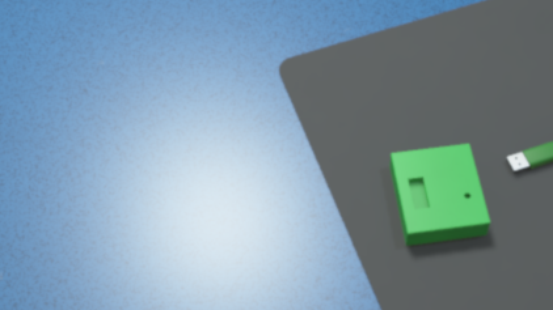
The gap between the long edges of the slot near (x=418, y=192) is 1 cm.
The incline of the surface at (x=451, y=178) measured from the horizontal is 0°.
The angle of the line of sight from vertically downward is 33°.
